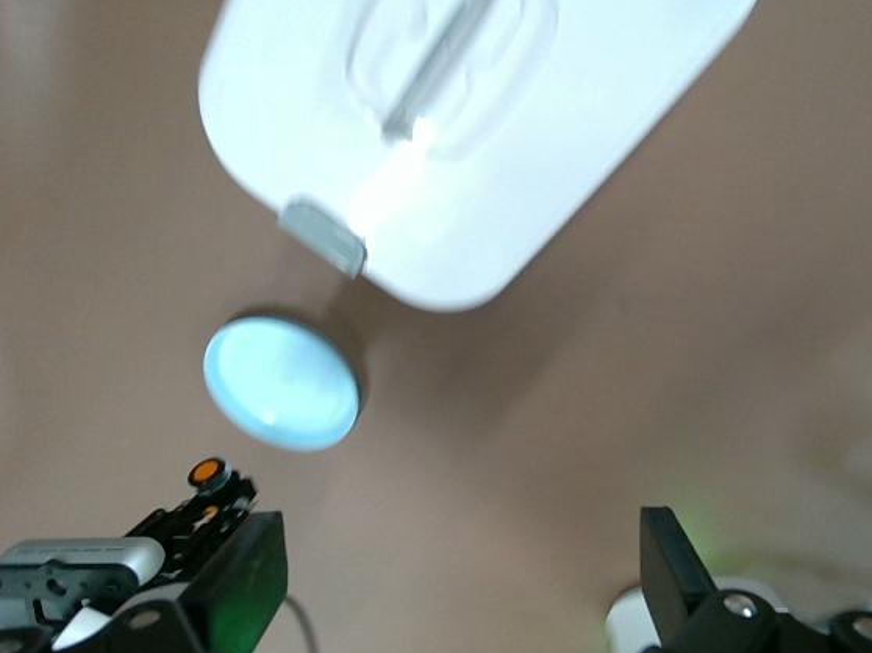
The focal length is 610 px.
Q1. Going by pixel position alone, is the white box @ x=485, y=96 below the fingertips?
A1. no

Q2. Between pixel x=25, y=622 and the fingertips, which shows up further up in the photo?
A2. the fingertips

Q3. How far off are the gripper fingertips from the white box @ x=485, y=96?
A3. 26.3 cm

